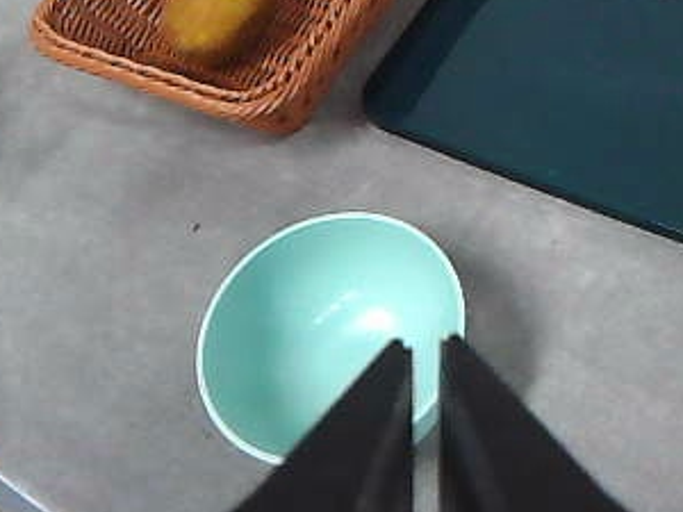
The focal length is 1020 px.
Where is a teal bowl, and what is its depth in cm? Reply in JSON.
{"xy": [344, 283], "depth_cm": 48.6}
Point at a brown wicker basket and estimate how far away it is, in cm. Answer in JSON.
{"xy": [96, 21], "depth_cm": 63.3}
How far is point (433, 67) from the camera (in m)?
0.594
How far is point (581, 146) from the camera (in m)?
0.537
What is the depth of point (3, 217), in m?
0.597
